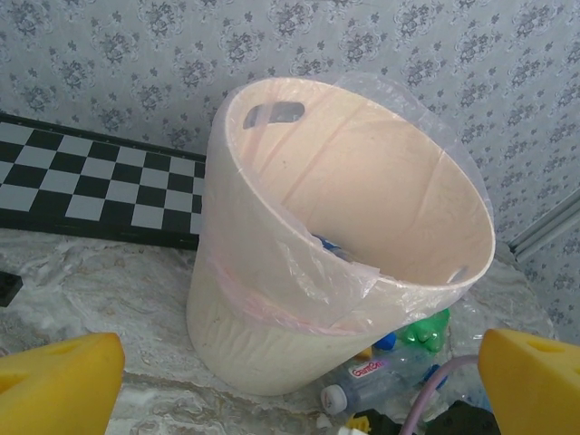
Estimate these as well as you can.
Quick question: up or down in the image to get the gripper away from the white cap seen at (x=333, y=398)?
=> up
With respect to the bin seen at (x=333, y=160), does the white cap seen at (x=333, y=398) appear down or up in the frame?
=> down
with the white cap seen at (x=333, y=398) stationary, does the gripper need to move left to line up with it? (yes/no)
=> No
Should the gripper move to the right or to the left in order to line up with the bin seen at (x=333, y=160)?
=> right
